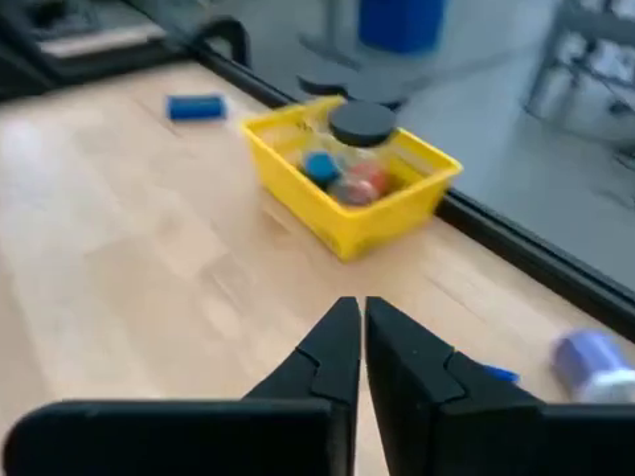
> Range to the yellow tray at (x=348, y=172)?
Options: 66.6 cm | 30.7 cm | 144.4 cm
30.7 cm
> Please verify whether the lens is less than 600 cm from point (x=286, y=78).
Options: No | Yes
Yes
> Guess how far point (x=615, y=234) is from the lens.
Options: 297.6 cm | 991.1 cm | 543.1 cm | 163.1 cm
163.1 cm
> Which is at a greater distance from the camera, point (x=173, y=230) or point (x=408, y=33)?
Options: point (x=173, y=230) | point (x=408, y=33)
point (x=408, y=33)
> Guess how far point (x=369, y=106) is from the lens.
Options: 69.3 cm | 28.9 cm | 18.7 cm | 44.8 cm
28.9 cm
> Report the point-to-point distance between point (x=413, y=307) and the yellow tray at (x=348, y=172).
Options: 10.5 cm | 6.9 cm
10.5 cm
> Tell me the distance from the viewpoint to point (x=367, y=181).
Options: 31.5 cm | 21.7 cm
31.5 cm
> Camera-to-point (x=413, y=307) range?
Options: 29.2 cm | 20.3 cm
29.2 cm
